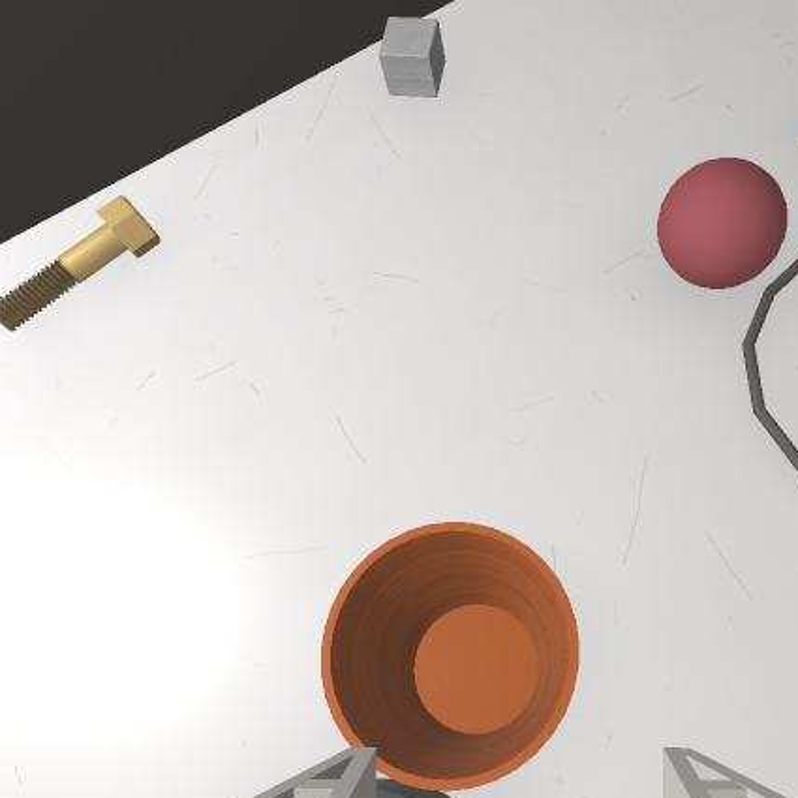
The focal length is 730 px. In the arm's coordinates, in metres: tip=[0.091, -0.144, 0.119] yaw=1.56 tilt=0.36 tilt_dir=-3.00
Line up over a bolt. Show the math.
Bolt: at (77, 263)
Spot straight below the gripper: (542, 751)
Offset right in the image ≈ -0.226 m
Offset up in the image ≈ 0.223 m
Image right, in the arm's axes = (cos(yaw), sin(yaw)) = (cos(1.56), sin(1.56)) = (0.011, 1.000)
Image up, in the arm's axes = (-sin(yaw), cos(yaw)) = (-1.000, 0.011)
Move = offset right × image right + offset up × image up = -0.226 × (0.011, 1.000) + 0.223 × (-1.000, 0.011) = (-0.225, -0.224) m
New position = tip + move = (0.091, -0.144) + (-0.225, -0.224) = (-0.134, -0.368) m
Distance to move = √((-0.225)² + (-0.224)²) = 0.317 m
Already lined up (within 0.02 m)? 0.317 ≥ 0.02, so no
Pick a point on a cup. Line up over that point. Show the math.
Cup: at (449, 656)
Spot straight below the gripper: (542, 751)
Offset right in the image ≈ -0.036 m
Offset up in the image ≈ 0.037 m
Image right, in the arm's axes = (cos(yaw), sin(yaw)) = (cos(1.56), sin(1.56)) = (0.011, 1.000)
Image up, in the arm's axes = (-sin(yaw), cos(yaw)) = (-1.000, 0.011)
Move = offset right × image right + offset up × image up = -0.036 × (0.011, 1.000) + 0.037 × (-1.000, 0.011) = (-0.037, -0.036) m
New position = tip + move = (0.091, -0.144) + (-0.037, -0.036) = (0.054, -0.180) m
Distance to move = √((-0.037)² + (-0.036)²) = 0.052 m
Already lined up (within 0.02 m)? 0.052 ≥ 0.02, so no
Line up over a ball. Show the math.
Ball: at (721, 222)
Spot straight below the gripper: (542, 751)
Offset right in the image ≈ 0.079 m
Offset up in the image ≈ 0.207 m
Image right, in the arm's axes = (cos(yaw), sin(yaw)) = (cos(1.56), sin(1.56)) = (0.011, 1.000)
Image up, in the arm's axes = (-sin(yaw), cos(yaw)) = (-1.000, 0.011)
Move = offset right × image right + offset up × image up = 0.079 × (0.011, 1.000) + 0.207 × (-1.000, 0.011) = (-0.206, 0.081) m
New position = tip + move = (0.091, -0.144) + (-0.206, 0.081) = (-0.115, -0.063) m
Distance to move = √((-0.206)² + 0.081²) = 0.221 m
Already lined up (within 0.02 m)? 0.221 ≥ 0.02, so no
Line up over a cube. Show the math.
Cube: at (412, 57)
Spot straight below the gripper: (542, 751)
Offset right in the image ≈ -0.064 m
Offset up in the image ≈ 0.338 m
Image right, in the arm's axes = (cos(yaw), sin(yaw)) = (cos(1.56), sin(1.56)) = (0.011, 1.000)
Image up, in the arm's axes = (-sin(yaw), cos(yaw)) = (-1.000, 0.011)
Move = offset right × image right + offset up × image up = -0.064 × (0.011, 1.000) + 0.338 × (-1.000, 0.011) = (-0.339, -0.060) m
New position = tip + move = (0.091, -0.144) + (-0.339, -0.060) = (-0.248, -0.204) m
Distance to move = √((-0.339)² + (-0.060)²) = 0.344 m
Already lined up (within 0.02 m)? 0.344 ≥ 0.02, so no
